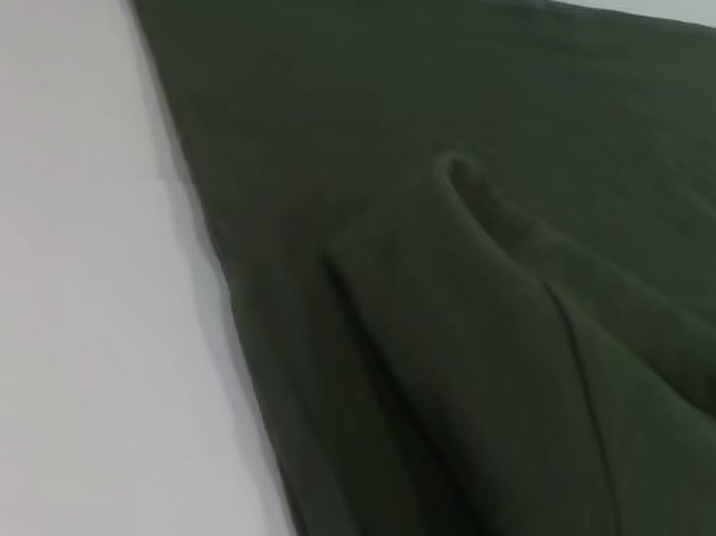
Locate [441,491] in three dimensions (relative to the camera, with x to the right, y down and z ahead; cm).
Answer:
(2.1, 5.7, 24.6)

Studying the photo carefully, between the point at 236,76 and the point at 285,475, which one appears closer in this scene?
the point at 285,475

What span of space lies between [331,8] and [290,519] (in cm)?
29.8

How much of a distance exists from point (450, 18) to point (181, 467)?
0.33 meters

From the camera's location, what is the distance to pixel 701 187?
432 millimetres

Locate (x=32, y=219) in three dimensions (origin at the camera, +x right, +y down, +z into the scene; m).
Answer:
(-0.096, -0.014, 0.286)

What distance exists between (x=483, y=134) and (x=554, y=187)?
41 mm

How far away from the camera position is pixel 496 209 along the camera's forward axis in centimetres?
35.6

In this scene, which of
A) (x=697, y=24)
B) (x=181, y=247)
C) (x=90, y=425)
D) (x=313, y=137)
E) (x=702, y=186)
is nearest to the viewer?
(x=90, y=425)

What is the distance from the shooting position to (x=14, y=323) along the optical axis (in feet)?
0.83

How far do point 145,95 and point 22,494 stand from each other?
18.4cm

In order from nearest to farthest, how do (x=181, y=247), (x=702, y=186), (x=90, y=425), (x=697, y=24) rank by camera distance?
(x=90, y=425)
(x=181, y=247)
(x=702, y=186)
(x=697, y=24)

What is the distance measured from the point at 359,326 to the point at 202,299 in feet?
0.15

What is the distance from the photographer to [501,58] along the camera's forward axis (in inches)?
18.81

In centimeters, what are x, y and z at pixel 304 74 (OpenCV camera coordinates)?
(-2.3, -8.2, 40.3)

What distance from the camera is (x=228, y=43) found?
405 millimetres

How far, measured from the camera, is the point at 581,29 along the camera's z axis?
544mm

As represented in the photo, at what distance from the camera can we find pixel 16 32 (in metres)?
0.36

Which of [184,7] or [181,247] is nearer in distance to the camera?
[181,247]

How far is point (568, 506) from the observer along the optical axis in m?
0.24

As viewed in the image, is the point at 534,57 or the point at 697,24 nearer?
the point at 534,57

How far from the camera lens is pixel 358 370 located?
0.27 m

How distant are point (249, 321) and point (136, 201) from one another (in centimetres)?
6.1
